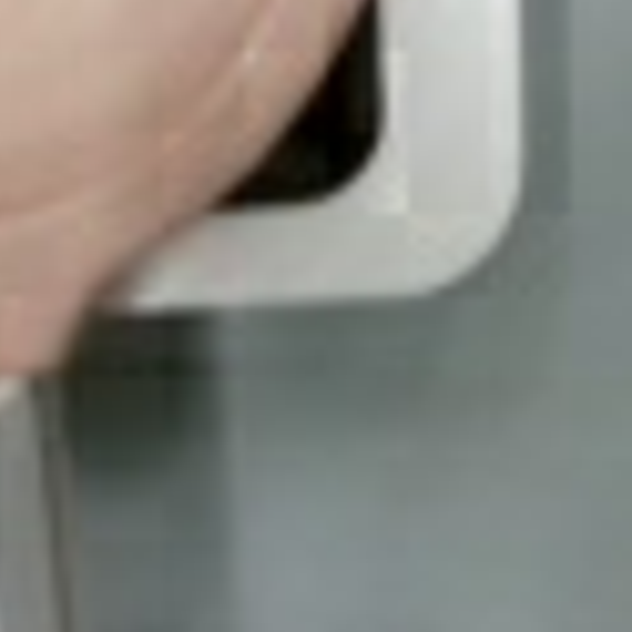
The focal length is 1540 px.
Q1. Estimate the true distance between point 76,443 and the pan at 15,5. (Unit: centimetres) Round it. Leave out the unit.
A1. 8

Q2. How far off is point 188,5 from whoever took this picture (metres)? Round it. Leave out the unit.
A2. 0.21

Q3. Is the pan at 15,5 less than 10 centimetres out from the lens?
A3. no

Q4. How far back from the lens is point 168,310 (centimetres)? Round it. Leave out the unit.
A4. 27

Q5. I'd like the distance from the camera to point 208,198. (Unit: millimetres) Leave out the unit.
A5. 212

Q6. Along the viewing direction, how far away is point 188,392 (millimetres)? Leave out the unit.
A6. 270

